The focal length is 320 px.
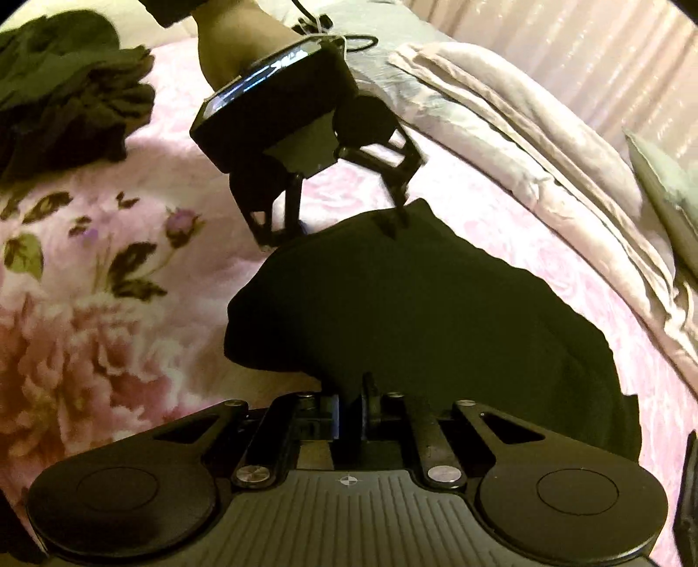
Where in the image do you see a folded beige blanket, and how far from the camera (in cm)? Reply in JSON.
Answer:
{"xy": [502, 122], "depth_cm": 43.8}

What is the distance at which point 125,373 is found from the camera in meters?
0.183

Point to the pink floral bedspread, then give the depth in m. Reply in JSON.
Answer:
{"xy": [109, 284], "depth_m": 0.209}

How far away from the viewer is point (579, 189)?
437 millimetres

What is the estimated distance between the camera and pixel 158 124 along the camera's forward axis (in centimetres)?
32.0

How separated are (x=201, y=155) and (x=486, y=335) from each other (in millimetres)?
344

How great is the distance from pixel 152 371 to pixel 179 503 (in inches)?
7.06

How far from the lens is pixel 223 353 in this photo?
0.215m

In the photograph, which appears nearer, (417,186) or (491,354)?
(491,354)

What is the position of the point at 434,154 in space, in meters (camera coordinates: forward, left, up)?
(0.467, -0.142, 0.239)

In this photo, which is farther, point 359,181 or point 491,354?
point 359,181

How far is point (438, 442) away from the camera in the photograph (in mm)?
68

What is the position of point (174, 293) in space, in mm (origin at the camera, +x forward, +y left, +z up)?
(225, 131, 8)

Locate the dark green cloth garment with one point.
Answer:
(415, 305)

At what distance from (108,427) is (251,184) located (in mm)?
190

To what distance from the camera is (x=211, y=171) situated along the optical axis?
0.985ft

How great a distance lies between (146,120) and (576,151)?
668 millimetres

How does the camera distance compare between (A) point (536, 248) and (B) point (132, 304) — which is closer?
(B) point (132, 304)

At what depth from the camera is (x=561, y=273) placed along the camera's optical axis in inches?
16.88

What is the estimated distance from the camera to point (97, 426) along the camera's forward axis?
0.515 ft
